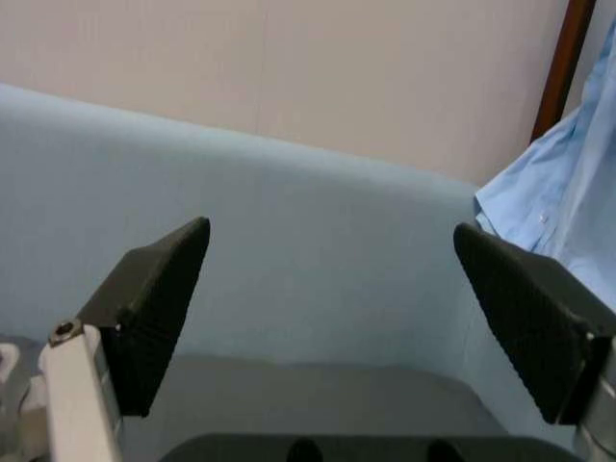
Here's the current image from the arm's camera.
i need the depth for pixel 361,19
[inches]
28.8 inches.
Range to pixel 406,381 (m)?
0.734 meters.
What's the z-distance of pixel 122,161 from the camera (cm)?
61.1 centimeters.
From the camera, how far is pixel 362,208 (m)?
0.712 meters.
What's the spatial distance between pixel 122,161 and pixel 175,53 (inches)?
8.8 inches.
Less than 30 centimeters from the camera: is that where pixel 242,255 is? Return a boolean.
False
